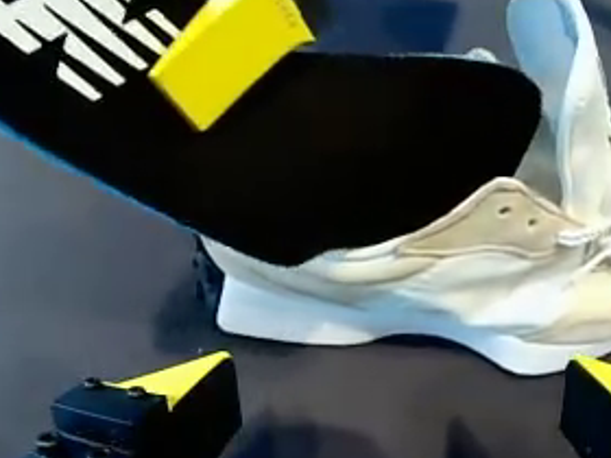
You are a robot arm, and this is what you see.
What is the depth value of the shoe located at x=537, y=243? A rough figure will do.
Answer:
7 inches from the camera.
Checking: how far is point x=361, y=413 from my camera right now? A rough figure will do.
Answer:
It's about 8 inches away.
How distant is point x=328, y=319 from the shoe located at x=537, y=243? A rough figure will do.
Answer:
It comes to 4 inches.
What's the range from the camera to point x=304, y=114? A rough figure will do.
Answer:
5 inches or so.
